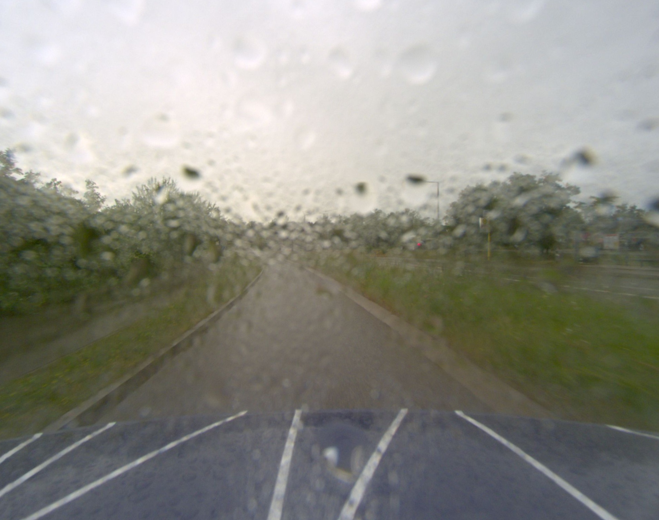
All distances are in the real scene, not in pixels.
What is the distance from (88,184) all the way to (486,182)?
2034 inches

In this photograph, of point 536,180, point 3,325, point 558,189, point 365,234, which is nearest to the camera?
point 3,325

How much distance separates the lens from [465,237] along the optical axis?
31.0 meters

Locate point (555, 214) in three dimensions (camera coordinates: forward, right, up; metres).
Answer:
(22.32, 14.85, 3.04)

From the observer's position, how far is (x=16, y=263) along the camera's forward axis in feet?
27.1

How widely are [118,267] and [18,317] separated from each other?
7016 millimetres

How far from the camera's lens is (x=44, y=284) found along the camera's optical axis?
875 centimetres

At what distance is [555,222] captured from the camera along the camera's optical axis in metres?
23.2

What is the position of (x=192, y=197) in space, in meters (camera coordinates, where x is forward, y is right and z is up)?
(24.96, -11.58, 5.24)

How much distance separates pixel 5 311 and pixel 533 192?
2723 cm

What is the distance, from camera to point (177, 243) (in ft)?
79.7

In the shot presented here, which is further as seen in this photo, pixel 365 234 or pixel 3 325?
pixel 365 234

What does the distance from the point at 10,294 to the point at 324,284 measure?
11.4 m

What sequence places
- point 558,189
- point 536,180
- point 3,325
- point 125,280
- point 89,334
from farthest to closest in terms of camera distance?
point 536,180, point 558,189, point 125,280, point 3,325, point 89,334

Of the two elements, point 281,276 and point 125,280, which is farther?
point 281,276

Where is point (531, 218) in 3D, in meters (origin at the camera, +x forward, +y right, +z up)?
(22.91, 13.65, 2.88)

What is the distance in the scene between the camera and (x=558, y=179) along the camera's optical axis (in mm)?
22636

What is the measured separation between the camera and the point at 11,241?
8.73 metres

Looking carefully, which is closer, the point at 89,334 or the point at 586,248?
the point at 89,334

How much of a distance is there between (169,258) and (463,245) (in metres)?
26.9

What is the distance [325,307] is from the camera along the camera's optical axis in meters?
9.51

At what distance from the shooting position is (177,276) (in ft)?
54.4

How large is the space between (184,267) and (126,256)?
7416 millimetres
